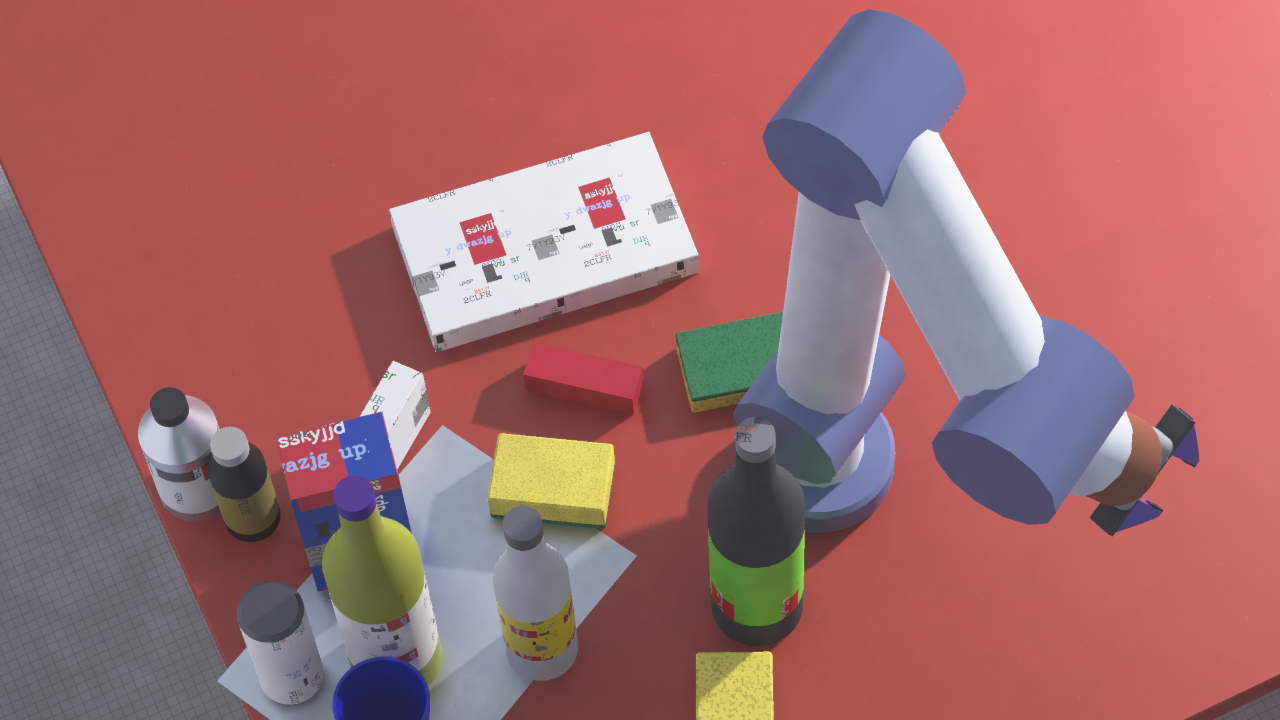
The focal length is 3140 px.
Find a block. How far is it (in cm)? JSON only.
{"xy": [583, 378], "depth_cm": 268.0}
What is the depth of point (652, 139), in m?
2.829
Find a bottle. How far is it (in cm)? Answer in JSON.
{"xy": [180, 453], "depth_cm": 256.3}
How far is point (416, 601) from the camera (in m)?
2.447
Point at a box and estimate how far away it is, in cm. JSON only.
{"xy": [543, 241], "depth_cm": 274.4}
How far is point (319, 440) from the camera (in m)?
2.499
